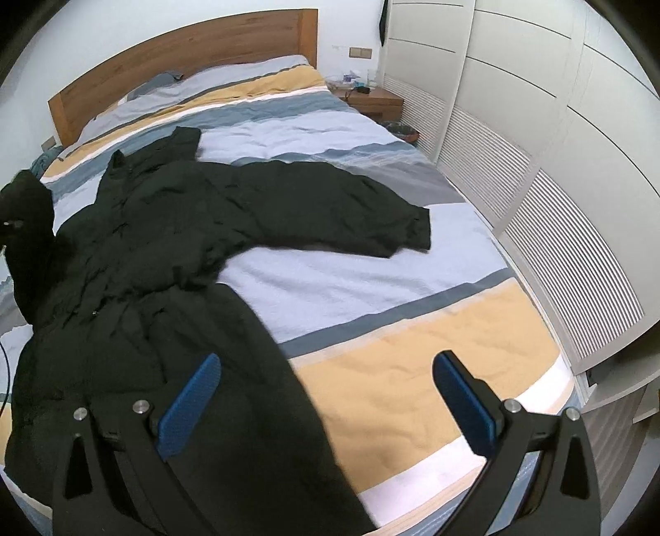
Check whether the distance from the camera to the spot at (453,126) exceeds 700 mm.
Yes.
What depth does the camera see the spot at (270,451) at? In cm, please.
18.1 cm.
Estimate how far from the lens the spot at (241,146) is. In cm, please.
58.1 cm.
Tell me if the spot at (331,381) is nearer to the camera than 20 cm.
No.
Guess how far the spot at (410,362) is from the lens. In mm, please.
281 mm.
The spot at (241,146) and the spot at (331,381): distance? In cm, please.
60.5 cm.
